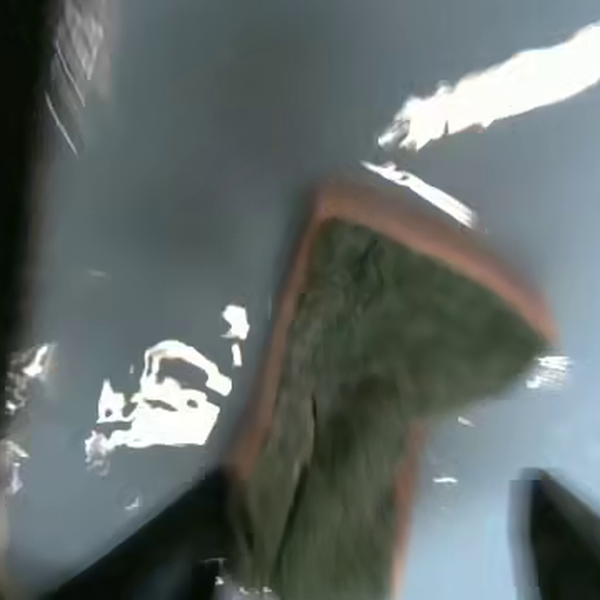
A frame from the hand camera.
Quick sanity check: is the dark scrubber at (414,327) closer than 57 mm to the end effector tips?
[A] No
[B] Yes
[B] Yes
